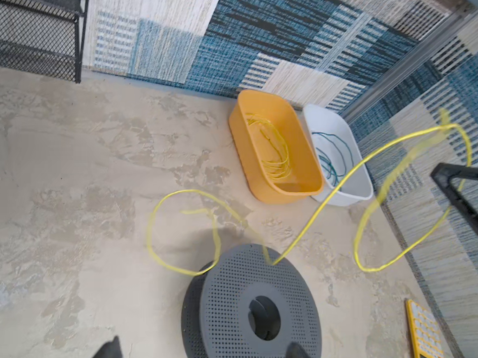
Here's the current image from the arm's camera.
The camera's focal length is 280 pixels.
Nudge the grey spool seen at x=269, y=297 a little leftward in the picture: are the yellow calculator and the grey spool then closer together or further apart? further apart
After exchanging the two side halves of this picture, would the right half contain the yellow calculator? no
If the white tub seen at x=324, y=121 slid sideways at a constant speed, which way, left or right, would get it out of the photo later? left
